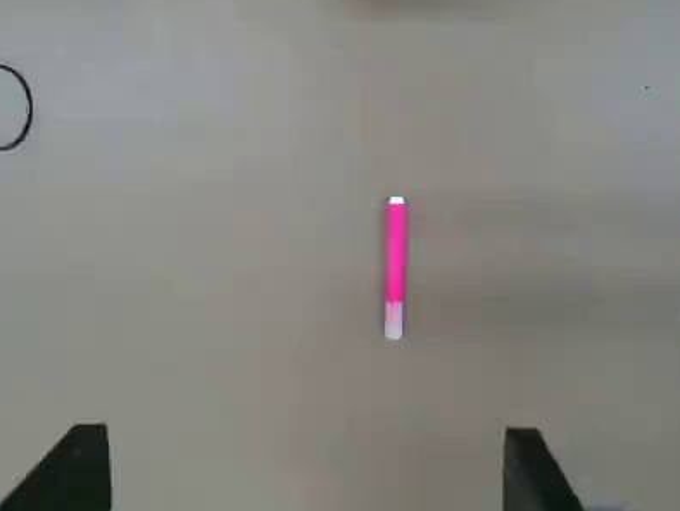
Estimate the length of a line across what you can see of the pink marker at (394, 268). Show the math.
True span ≈ 13.2 cm
Edges: (394, 339), (396, 197)
Apparent span = sqrt((396 - 394)^2 + (339 - 197)^2) = 142 px
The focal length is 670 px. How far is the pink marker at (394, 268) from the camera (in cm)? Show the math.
Distance = focal length * true span / apparent span = 670 * 13.2 / 142 = 62.3 cm
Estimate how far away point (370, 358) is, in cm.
63.4
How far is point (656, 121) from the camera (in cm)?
61.3
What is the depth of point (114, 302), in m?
0.624
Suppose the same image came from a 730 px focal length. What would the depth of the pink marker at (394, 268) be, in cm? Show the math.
Distance = focal length * true span / apparent span = 730 * 13.2 / 142 = 67.9 cm
